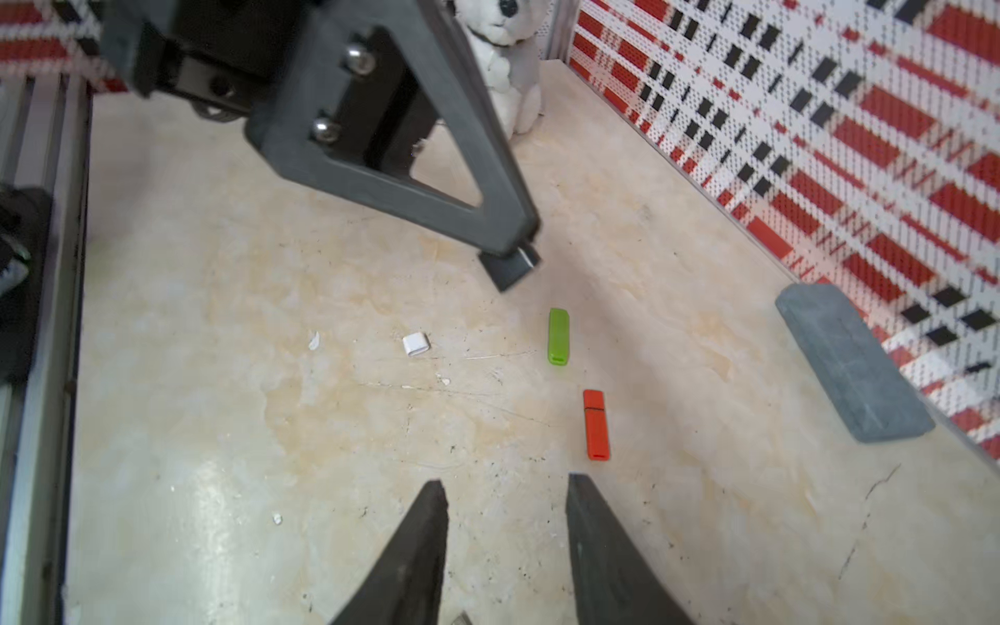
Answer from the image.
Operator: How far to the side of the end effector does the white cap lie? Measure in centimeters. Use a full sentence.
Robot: With respect to the gripper tips, the lateral displacement of the white cap is 8.1 cm left.
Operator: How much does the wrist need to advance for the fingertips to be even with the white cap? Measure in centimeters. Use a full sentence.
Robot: Depth-wise, along the approach, the white cap lies in front of the fingers by 20.4 cm.
